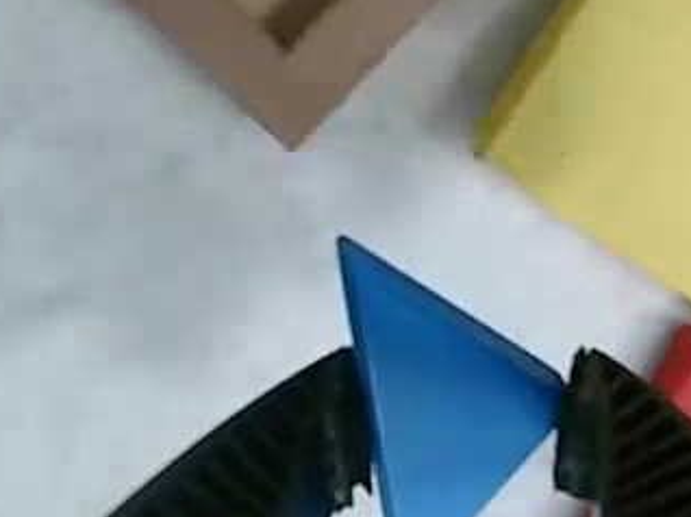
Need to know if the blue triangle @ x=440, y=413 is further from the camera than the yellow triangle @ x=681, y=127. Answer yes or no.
No.
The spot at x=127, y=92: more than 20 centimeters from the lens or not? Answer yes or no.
No.
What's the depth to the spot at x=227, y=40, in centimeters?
13.4 centimeters.
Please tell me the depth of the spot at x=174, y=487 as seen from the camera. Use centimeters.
10.2 centimeters.
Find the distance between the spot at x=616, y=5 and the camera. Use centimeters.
13.6 centimeters.
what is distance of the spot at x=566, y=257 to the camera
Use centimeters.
15.7 centimeters.
